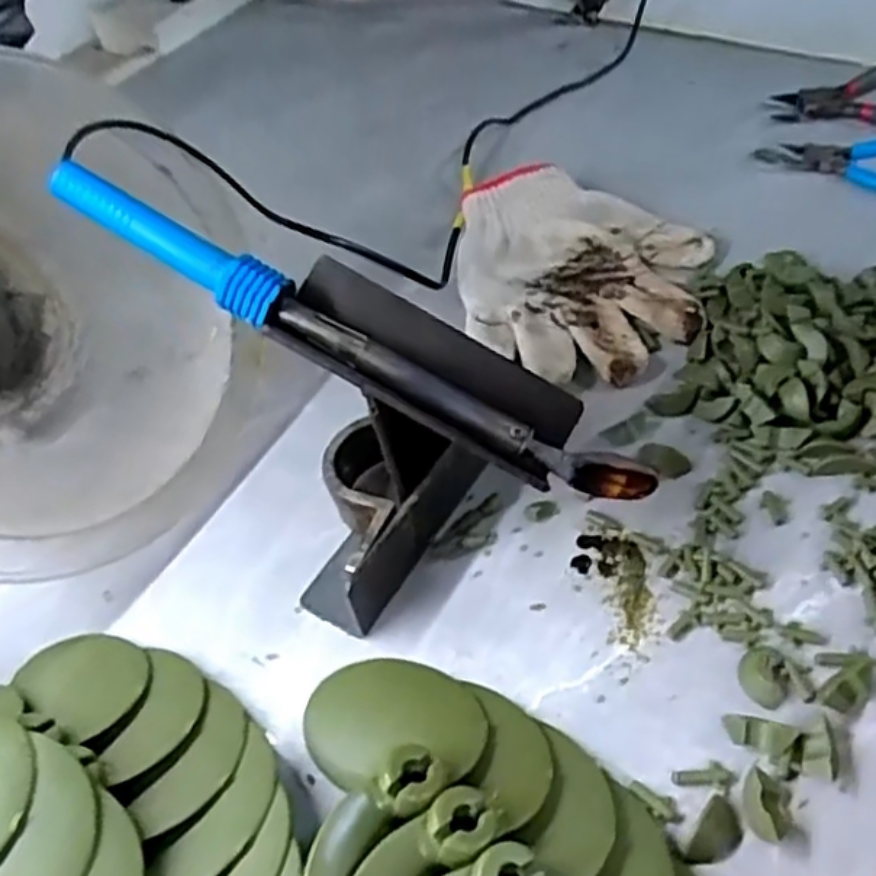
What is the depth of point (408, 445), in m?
0.326
